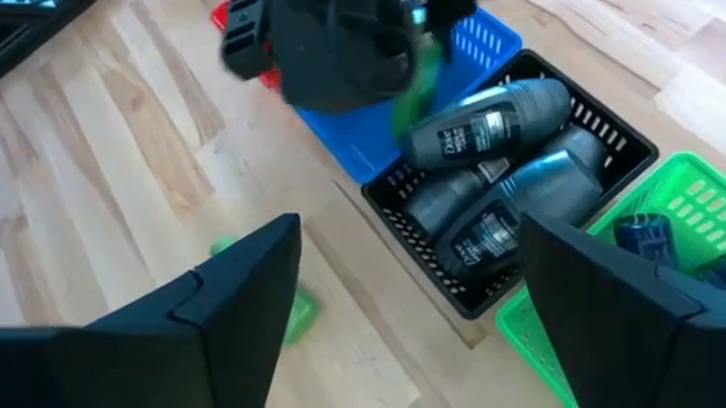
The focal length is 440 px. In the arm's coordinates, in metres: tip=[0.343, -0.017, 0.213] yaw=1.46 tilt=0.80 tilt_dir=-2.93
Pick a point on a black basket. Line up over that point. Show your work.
Black basket: pixel (633, 152)
Going straight down, the gripper lands at: (484, 298)
Error right in the image ~ 0.097 m
Error up in the image ~ 0.085 m
Image right, in the arm's axes = (cos(yaw), sin(yaw)) = (cos(1.46), sin(1.46)) = (0.111, 0.994)
Image up, in the arm's axes = (-sin(yaw), cos(yaw)) = (-0.994, 0.111)
Move = error right * image right + error up * image up = 0.097 * (0.111, 0.994) + 0.085 * (-0.994, 0.111) = (-0.074, 0.106) m
New position = tip + move = (0.343, -0.017) + (-0.074, 0.106) = (0.269, 0.089) m
Length of the move = sqrt((-0.074)**2 + 0.106**2) = 0.129 m
Lined up to begin with (within 0.02 m)? 0.129 >= 0.02, so no
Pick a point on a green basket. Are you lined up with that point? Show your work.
Green basket: pixel (723, 222)
Going straight down, the gripper lands at: (484, 298)
Error right in the image ~ 0.141 m
Error up in the image ~ 0.042 m
Image right, in the arm's axes = (cos(yaw), sin(yaw)) = (cos(1.46), sin(1.46)) = (0.111, 0.994)
Image up, in the arm's axes = (-sin(yaw), cos(yaw)) = (-0.994, 0.111)
Move = error right * image right + error up * image up = 0.141 * (0.111, 0.994) + 0.042 * (-0.994, 0.111) = (-0.026, 0.145) m
New position = tip + move = (0.343, -0.017) + (-0.026, 0.145) = (0.317, 0.128) m
Length of the move = sqrt((-0.026)**2 + 0.145**2) = 0.147 m
Lined up (within 0.02 m)? 0.147 >= 0.02, so no
